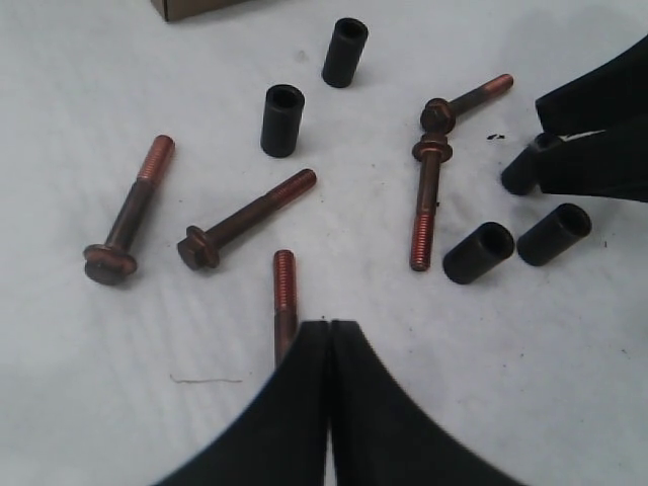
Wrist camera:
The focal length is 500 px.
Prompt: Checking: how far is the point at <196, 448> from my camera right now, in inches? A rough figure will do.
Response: approx. 7 in

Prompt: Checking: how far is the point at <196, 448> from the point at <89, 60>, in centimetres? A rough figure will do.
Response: approx. 19 cm

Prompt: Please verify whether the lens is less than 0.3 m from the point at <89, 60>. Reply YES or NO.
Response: YES

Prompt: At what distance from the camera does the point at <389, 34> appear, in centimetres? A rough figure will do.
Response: approx. 31 cm

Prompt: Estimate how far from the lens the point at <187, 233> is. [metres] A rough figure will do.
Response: approx. 0.21 m

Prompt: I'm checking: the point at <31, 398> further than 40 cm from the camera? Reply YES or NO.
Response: NO

